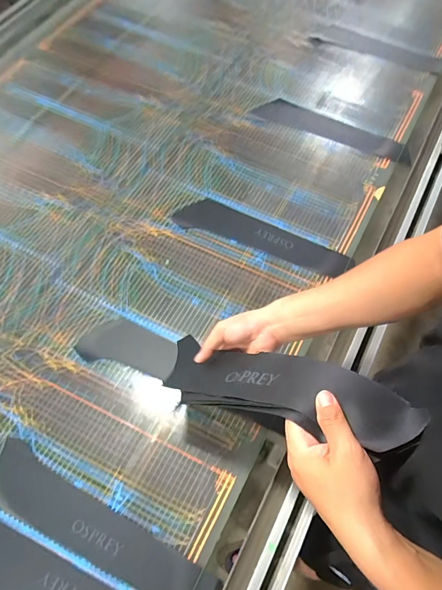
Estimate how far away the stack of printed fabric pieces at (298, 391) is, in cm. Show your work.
Endpoints: (175, 360), (424, 429)
True size ≈ 32.4 cm
Size in pixels = √((424 − 175)² + (429 − 360)²) = 258 px
Focal length ≈ 360 px
Distance = focal length × true size / size in pixels = 360 × 32.4 / 258 = 45.2 cm
